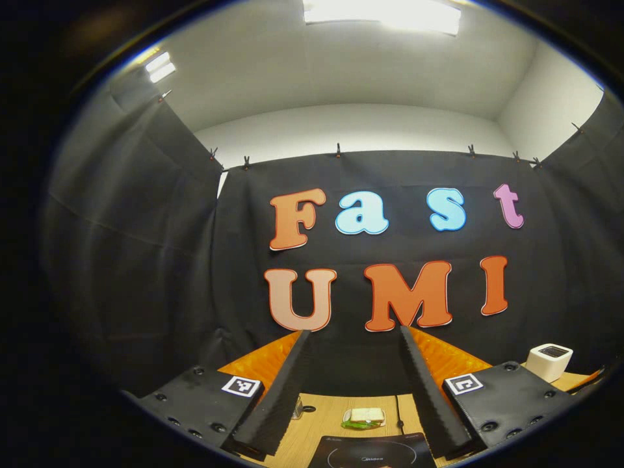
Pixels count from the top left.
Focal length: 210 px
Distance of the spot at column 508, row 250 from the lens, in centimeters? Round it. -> Around 58 cm.
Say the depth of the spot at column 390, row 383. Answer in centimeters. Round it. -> Around 54 cm.
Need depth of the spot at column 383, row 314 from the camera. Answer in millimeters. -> Around 651 mm.
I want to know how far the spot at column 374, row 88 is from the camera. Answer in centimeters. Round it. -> Around 172 cm.
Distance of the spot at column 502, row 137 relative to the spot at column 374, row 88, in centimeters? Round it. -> Around 182 cm.
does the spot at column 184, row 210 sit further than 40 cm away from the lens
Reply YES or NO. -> YES.
